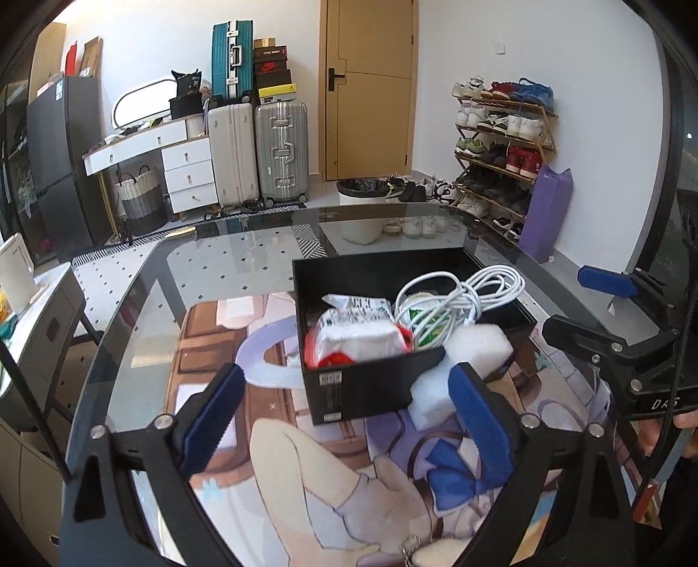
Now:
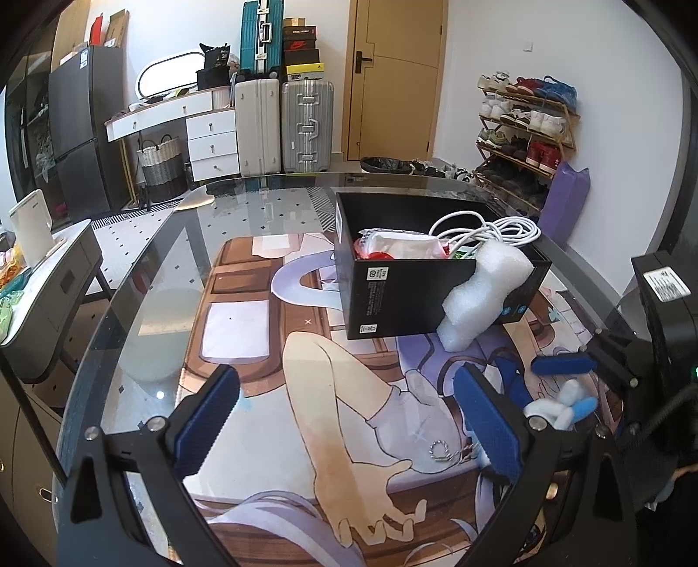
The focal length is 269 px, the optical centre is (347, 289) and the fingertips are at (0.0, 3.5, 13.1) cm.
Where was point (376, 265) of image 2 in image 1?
[328, 371]
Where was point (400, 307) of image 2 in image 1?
[362, 397]
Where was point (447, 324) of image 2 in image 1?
[416, 410]
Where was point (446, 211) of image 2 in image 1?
[415, 270]
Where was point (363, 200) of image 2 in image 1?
[322, 267]
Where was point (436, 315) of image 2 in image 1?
[405, 397]
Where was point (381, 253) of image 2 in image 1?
[333, 354]
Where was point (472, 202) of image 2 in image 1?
[447, 248]
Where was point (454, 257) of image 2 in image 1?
[417, 347]
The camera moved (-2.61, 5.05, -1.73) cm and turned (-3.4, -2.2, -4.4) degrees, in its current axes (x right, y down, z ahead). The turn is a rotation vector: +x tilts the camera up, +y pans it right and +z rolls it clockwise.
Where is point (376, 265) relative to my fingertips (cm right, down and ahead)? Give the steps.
Same point in image 1: (328, 371)
Lens distortion: small
Without the rotation = (328, 371) rotated by (3.4, 2.2, 4.4) degrees = (333, 352)
Disparity in y = 352 - 265 = 87 px
Pixels from centre = 352 - 289 = 63 px
Depth = (focal length * move down - pixels from centre * move ahead) / disparity = (269 * 5.05 - 63 * (-1.73)) / 87 = (1358.45 - (-108.99)) / 87 = 1467.44 / 87 = 16.9 cm
Right of the camera = (x - centre x) * depth / focal length = (376 - 347) * 16.9 / 269 = 1.8 cm
Down from the camera = (y - centre y) * depth / focal length = (265 - 289) * 16.9 / 269 = -1.5 cm
Offset = (right, down, depth) - fingertips = (1.8, -1.5, 16.9) - (0.0, 3.5, 13.1) = (1.8, -5.0, 3.8) cm
Between the fingers? no
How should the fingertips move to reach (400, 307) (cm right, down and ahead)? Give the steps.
Same point in image 1: (362, 397)
Lens distortion: too large to triangulate
Depth by eye: about 18.9 cm
Right of the camera = (x - centre x) * depth / focal length = (400 - 347) * 18.9 / 269 = 3.7 cm
Down from the camera = (y - centre y) * depth / focal length = (307 - 289) * 18.9 / 269 = 1.3 cm
Offset = (right, down, depth) - fingertips = (3.7, 1.3, 18.9) - (0.0, 3.5, 13.1) = (3.7, -2.2, 5.8) cm
Between the fingers? no
